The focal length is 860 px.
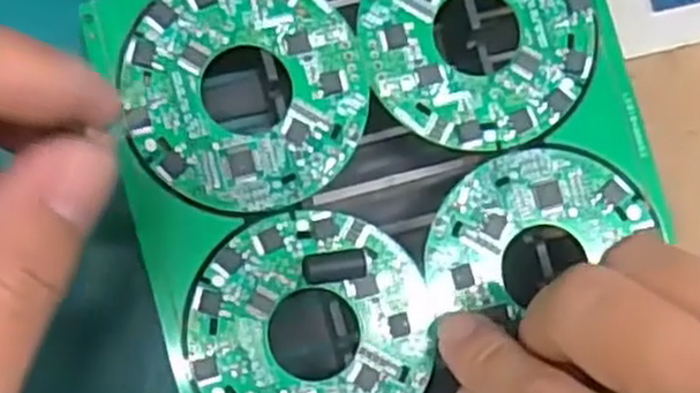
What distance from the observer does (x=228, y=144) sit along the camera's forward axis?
243 mm

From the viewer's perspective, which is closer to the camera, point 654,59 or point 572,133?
point 572,133

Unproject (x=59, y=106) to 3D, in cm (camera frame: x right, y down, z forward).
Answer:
(-5.4, -1.6, 15.9)

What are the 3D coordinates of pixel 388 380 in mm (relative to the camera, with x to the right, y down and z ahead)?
(11, 52, 239)

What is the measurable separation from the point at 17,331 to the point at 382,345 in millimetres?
111

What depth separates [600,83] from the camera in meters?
0.257

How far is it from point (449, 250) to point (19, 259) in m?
0.127

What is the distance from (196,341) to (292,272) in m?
0.033

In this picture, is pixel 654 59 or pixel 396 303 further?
pixel 654 59

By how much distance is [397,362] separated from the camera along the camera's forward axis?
24.0 cm

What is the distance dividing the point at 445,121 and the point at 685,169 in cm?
9.7

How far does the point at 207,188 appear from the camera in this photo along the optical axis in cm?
24.1

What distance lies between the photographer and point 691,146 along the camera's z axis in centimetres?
29.4

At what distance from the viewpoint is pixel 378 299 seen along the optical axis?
243 millimetres

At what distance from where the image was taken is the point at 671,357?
176mm

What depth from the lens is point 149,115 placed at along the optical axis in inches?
9.51

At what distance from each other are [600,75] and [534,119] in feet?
0.079

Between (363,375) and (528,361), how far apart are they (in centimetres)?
5.0

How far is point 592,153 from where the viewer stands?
9.98 inches

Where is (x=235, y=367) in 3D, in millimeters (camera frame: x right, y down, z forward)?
(-32, 47, 234)
